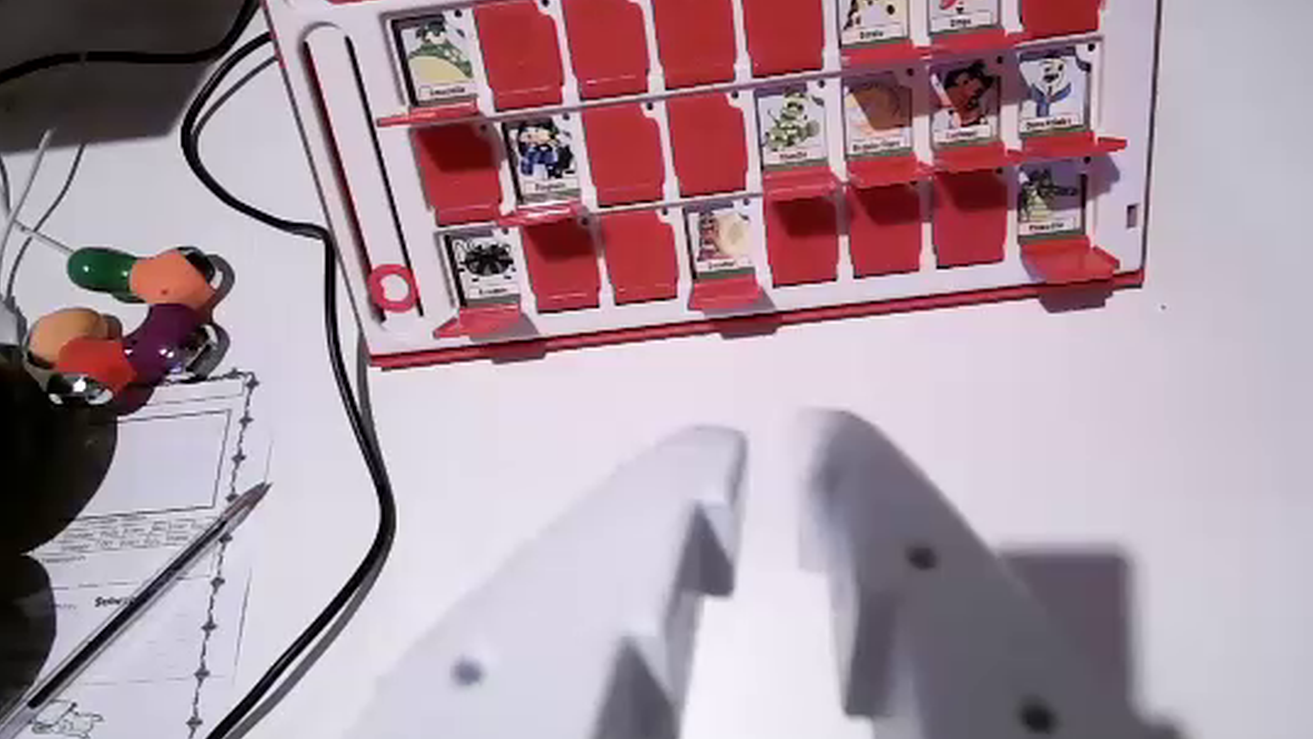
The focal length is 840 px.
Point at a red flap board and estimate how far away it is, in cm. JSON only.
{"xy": [605, 20], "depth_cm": 29.6}
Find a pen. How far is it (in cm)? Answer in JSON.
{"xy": [18, 718], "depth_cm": 30.9}
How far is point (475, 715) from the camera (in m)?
0.060
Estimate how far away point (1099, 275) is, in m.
0.311
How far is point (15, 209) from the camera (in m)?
0.409
